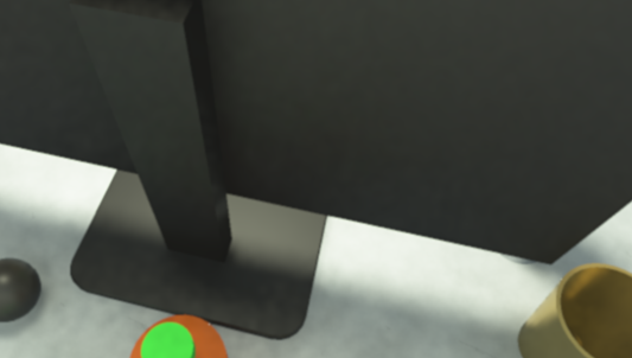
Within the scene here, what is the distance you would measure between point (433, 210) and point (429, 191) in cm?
2.4

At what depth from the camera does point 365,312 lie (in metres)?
0.438

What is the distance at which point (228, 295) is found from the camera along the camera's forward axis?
424mm

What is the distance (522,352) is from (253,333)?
22.7 cm

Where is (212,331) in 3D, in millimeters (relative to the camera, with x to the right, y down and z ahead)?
(-69, 102, 321)

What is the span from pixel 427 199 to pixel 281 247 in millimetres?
164

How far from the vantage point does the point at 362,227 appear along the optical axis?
0.485 meters

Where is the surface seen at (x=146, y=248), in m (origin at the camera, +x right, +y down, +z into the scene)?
(-0.157, 0.065, 0.440)

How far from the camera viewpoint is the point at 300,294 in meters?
0.431

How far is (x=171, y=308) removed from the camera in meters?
0.412

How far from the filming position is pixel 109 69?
248 millimetres

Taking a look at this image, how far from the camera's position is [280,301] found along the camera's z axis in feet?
1.396

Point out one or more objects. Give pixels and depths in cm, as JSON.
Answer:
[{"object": "cup", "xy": [601, 326], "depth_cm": 41.9}, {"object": "ball", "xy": [5, 289], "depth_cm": 36.7}]

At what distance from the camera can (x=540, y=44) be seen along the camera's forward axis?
224 mm

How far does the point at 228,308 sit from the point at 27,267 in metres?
0.173
